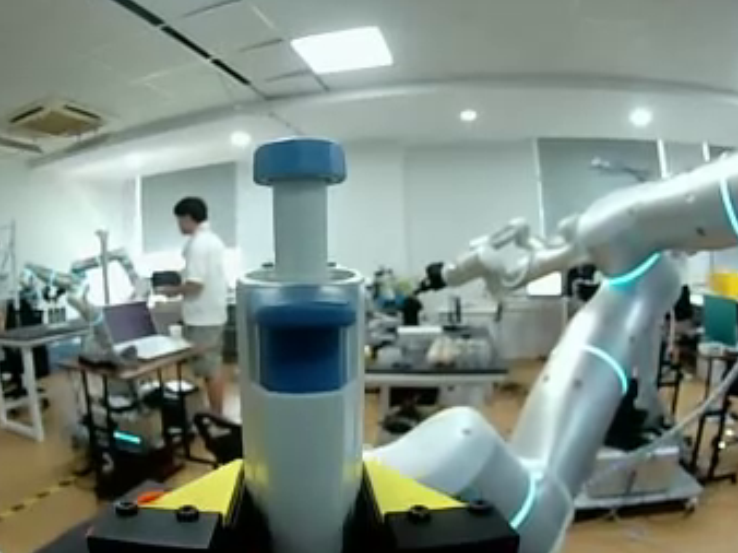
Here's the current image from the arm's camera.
Please tell me whether pixel 549,407 or pixel 335,123 is farther from the camera. Pixel 335,123, by depth.
I want the one farther from the camera, pixel 374,304 or pixel 605,55. Looks like pixel 374,304.
Is pixel 529,232 farther from the camera than pixel 110,254, or is it the other way around? It's pixel 110,254.
Along the viewing direction, how far away is pixel 49,530? About 1.51 m from the camera.
Quick check: how far is pixel 529,232 from pixel 49,530? It's about 2.96 m.
What's the distance between pixel 374,304 and pixel 549,407? That's roughly 3.82 m.
